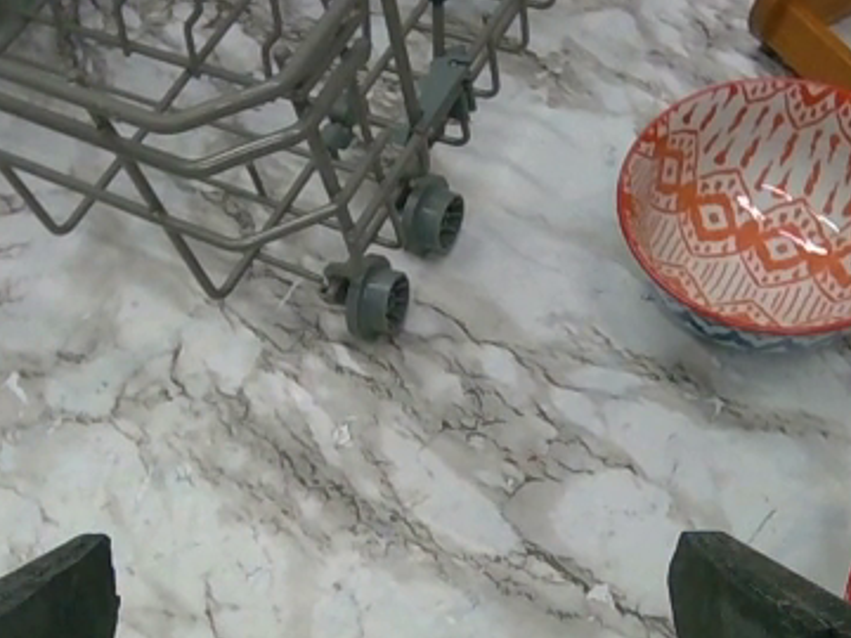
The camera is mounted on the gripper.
Are your fingers closer to the red-patterned bowl at (781, 204) or the rack at (230, 53)?
red-patterned bowl
